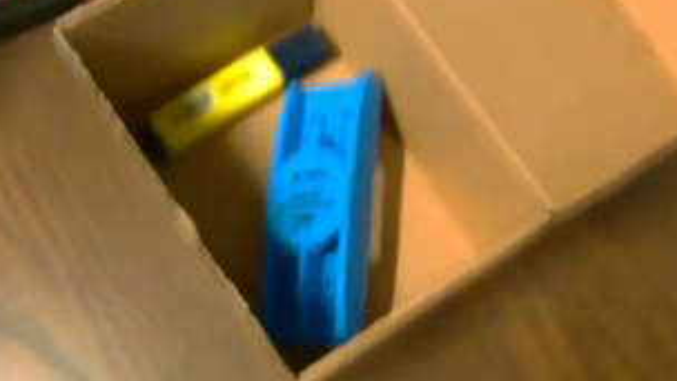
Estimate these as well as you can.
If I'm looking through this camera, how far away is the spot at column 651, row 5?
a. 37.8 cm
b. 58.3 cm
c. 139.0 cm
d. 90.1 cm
a

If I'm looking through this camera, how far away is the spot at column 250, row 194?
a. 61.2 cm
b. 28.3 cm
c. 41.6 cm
c

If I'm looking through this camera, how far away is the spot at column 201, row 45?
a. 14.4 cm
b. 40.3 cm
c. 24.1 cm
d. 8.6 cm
b

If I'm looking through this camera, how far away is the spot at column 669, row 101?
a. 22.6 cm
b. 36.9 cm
b

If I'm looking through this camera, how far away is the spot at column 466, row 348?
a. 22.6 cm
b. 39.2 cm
b

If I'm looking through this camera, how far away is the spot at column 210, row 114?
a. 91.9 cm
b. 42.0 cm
b

